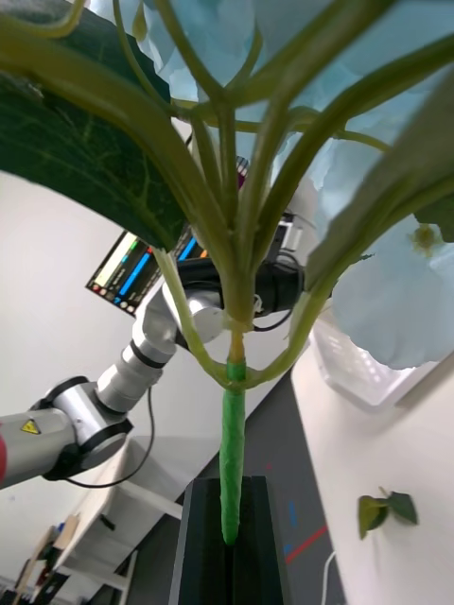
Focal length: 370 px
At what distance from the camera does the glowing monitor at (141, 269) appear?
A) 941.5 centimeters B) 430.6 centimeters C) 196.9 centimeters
C) 196.9 centimeters
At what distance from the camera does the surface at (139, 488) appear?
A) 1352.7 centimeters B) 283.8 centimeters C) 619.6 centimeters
B) 283.8 centimeters
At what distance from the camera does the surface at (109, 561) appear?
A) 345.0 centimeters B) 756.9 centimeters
A) 345.0 centimeters
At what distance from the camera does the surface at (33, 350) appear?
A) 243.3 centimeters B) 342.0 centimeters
A) 243.3 centimeters
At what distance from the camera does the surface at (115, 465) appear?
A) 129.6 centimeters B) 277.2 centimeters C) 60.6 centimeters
B) 277.2 centimeters
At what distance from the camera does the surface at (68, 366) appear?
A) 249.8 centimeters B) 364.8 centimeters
A) 249.8 centimeters
